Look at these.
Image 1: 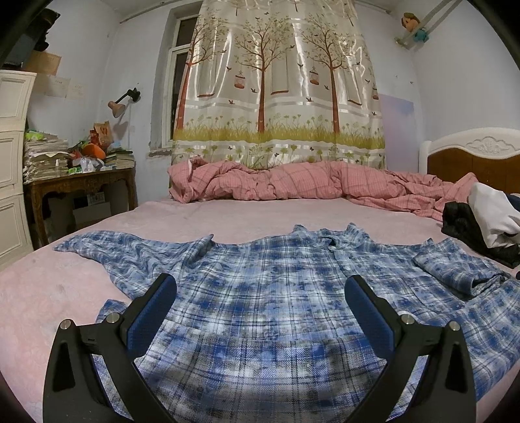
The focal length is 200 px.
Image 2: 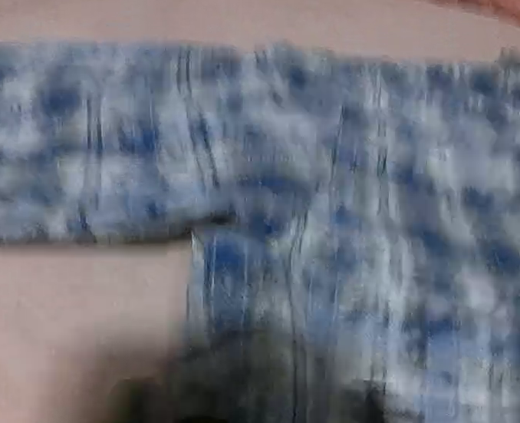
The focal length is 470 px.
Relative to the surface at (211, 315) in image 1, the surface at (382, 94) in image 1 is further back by 936 millimeters.
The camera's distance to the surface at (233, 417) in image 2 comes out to 122 millimeters.
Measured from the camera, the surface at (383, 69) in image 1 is 1097 millimeters away.
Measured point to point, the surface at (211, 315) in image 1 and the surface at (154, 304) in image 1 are 167 millimeters apart.
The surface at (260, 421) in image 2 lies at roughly 121 millimeters from the camera.
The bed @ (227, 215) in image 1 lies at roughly 734 millimeters from the camera.
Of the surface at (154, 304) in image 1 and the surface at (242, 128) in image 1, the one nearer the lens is the surface at (154, 304) in image 1.
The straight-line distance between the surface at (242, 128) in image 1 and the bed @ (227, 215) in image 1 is 819 millimeters.
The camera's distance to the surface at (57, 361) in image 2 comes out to 134 millimeters.
